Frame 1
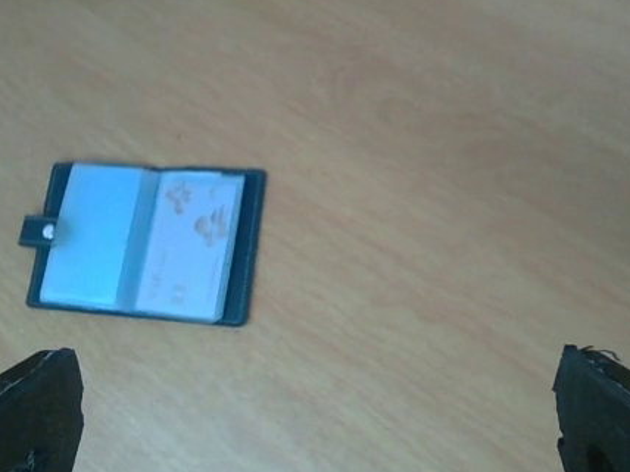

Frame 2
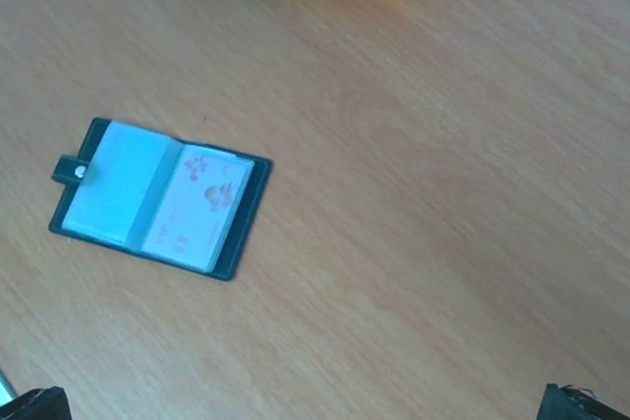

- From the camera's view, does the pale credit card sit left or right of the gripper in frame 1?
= left
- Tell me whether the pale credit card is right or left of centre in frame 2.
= left
